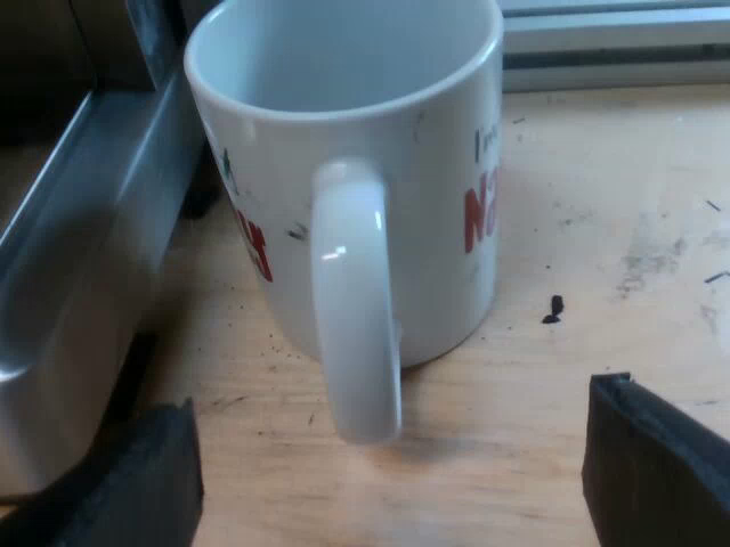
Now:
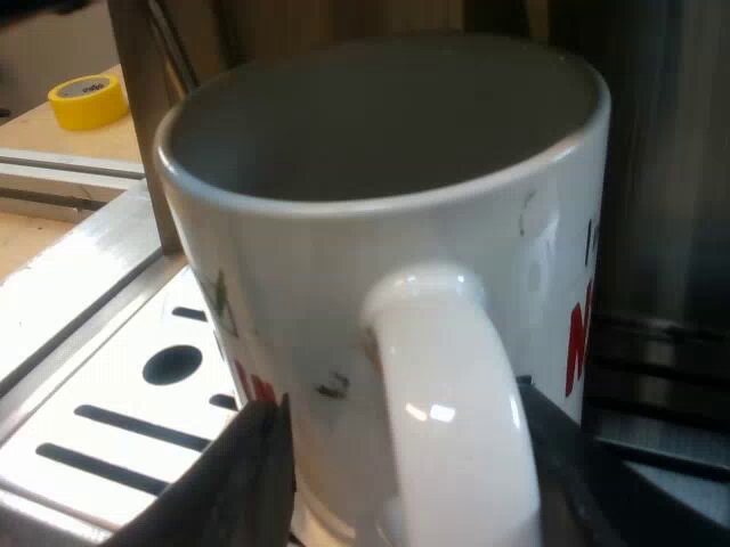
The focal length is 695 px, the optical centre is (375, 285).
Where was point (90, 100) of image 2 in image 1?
out of view
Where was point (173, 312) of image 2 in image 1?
out of view
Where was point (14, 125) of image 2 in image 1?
out of view
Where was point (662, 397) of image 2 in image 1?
out of view
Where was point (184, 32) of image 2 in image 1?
out of view
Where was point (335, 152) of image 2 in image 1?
out of view
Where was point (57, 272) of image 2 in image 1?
out of view
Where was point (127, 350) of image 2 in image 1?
out of view
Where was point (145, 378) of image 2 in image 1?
out of view
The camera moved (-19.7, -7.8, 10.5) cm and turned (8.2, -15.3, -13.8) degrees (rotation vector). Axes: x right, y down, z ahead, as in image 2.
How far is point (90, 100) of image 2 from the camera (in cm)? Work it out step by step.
In image 1: out of view, so can't triangulate
Estimated depth ≈ 55.6 cm
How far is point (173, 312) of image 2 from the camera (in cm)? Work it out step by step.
In image 1: out of view, so can't triangulate
Estimated depth ≈ 24.7 cm
